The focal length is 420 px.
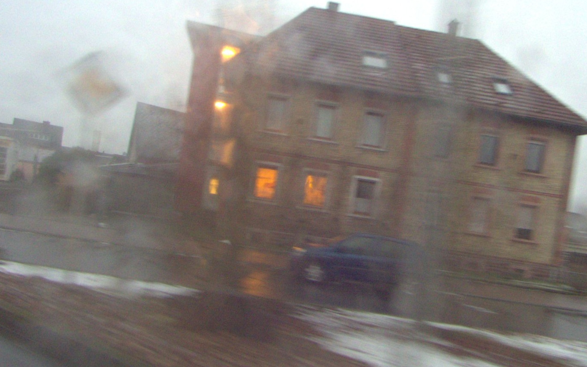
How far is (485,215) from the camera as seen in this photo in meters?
5.81

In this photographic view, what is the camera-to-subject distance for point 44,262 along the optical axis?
344 inches

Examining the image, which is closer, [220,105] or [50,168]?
[220,105]

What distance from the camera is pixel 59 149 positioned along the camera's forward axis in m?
24.9

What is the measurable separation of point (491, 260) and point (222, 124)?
4.58m

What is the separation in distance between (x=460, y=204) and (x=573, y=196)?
1636cm

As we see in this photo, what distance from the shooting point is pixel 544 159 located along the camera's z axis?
18927 millimetres

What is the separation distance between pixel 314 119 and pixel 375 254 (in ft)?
42.1

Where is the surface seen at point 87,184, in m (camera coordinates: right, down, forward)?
(-9.76, 0.07, 20.96)

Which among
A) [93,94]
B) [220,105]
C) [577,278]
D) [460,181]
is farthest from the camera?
[577,278]

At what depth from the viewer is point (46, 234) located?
1267 centimetres

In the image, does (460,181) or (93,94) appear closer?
(93,94)

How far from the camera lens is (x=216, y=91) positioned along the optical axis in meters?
6.40

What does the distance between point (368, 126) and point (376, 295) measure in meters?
10.4

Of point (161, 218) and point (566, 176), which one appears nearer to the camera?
point (161, 218)

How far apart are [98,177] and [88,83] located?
17.2 m

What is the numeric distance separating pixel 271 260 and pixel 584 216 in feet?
144

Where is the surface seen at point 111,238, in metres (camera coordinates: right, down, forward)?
(-5.50, 1.63, 13.24)

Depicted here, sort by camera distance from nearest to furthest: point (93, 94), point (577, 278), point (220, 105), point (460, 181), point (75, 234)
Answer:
1. point (93, 94)
2. point (460, 181)
3. point (220, 105)
4. point (75, 234)
5. point (577, 278)

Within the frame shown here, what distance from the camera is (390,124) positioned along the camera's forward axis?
6.35 m

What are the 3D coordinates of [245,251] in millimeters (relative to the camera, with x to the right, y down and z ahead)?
(-665, 926, 5922)

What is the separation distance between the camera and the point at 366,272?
414 inches

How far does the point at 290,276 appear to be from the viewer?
596 centimetres
